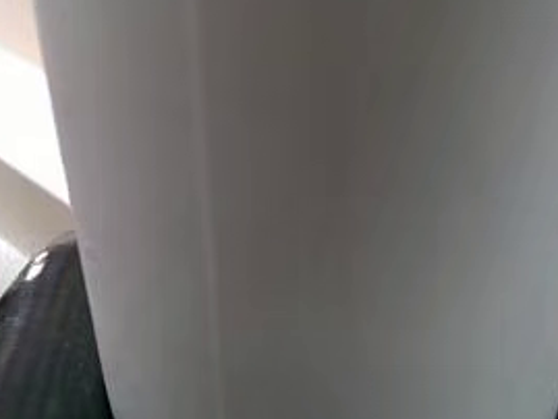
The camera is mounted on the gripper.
How far off is the spot at (523, 21) from whoever took this picture?
(A) 3.3 in
(B) 2.0 in
B
How far off is the spot at (314, 401) from whoever took this picture?
(A) 0.9 in
(B) 0.6 in
(C) 2.1 in
(D) 1.4 in
C
How far off is the spot at (86, 388) from whoever took this picture?
(A) 2.4 in
(B) 5.1 in
(C) 1.1 in
(D) 10.9 in
A
